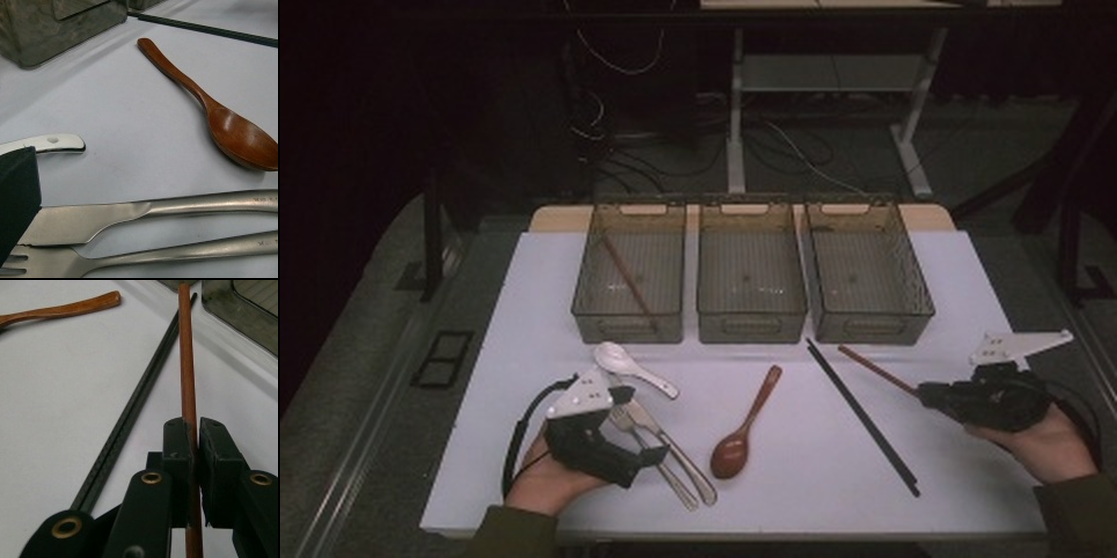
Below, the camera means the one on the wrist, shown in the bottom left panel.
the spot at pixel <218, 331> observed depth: 202 millimeters
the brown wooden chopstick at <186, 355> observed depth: 102 millimeters
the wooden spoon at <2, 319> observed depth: 242 millimeters
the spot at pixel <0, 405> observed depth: 210 millimeters
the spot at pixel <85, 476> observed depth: 167 millimeters
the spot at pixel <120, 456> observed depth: 168 millimeters
